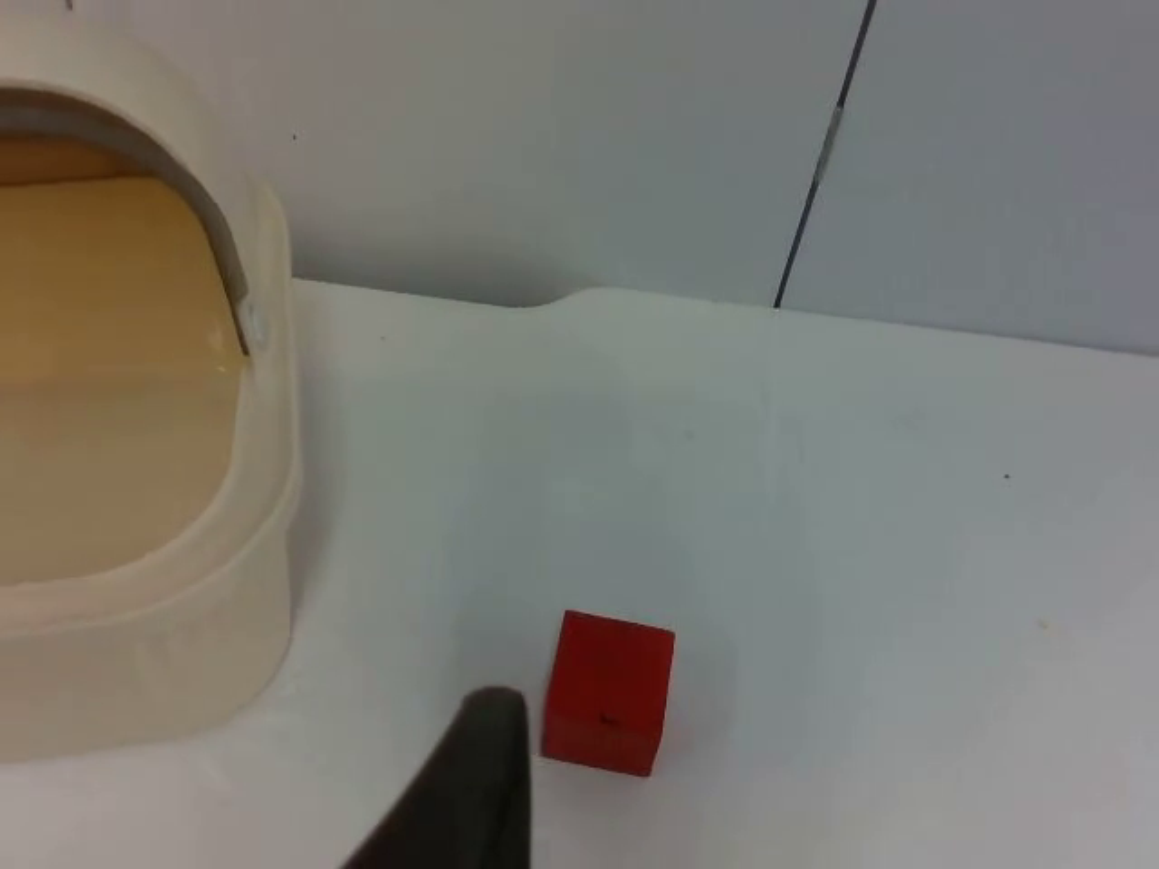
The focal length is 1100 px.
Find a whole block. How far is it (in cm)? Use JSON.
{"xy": [611, 692], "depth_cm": 46.4}
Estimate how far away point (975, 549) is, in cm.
58.9
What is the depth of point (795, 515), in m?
0.593
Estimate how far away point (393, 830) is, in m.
0.085
